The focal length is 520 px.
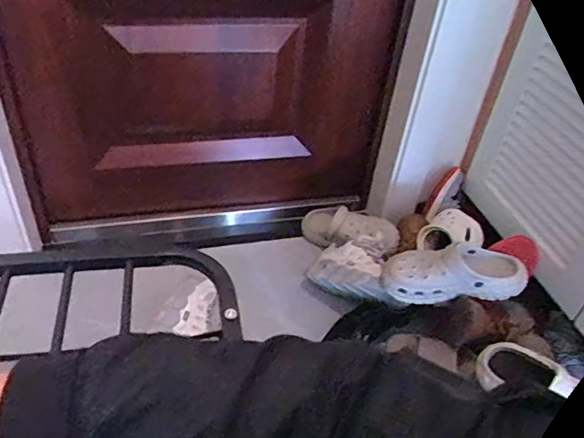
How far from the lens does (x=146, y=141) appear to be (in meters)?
1.232

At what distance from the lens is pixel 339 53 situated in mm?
1172

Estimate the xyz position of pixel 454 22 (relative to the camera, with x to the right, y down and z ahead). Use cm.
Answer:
(26.4, -32.1, 84.9)

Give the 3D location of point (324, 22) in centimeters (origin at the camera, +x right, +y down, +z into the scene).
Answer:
(6.8, -41.7, 110.5)

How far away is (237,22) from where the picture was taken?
110.1 cm

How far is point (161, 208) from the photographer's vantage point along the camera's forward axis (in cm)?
133.1

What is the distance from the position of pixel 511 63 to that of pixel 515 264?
16.03 inches

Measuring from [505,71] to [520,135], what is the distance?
0.138 m

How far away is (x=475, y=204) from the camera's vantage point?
125.5 cm

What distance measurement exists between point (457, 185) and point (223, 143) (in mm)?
573

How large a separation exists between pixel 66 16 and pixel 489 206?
38.90 inches

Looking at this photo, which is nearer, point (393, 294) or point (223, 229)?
point (393, 294)

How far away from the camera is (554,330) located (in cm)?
110.6

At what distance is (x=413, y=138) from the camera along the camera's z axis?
134.1cm

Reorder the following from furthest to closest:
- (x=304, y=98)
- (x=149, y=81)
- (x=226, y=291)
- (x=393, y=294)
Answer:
(x=304, y=98) > (x=149, y=81) > (x=393, y=294) > (x=226, y=291)

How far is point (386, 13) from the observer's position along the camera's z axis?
3.228ft

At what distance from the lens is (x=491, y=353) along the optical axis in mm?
903

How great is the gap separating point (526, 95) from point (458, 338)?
0.504m

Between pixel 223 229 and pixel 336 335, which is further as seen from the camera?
pixel 223 229

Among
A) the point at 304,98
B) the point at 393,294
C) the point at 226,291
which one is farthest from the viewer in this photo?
the point at 304,98

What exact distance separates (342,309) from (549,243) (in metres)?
0.455

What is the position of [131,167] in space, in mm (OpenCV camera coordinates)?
(-386, -125, 1251)
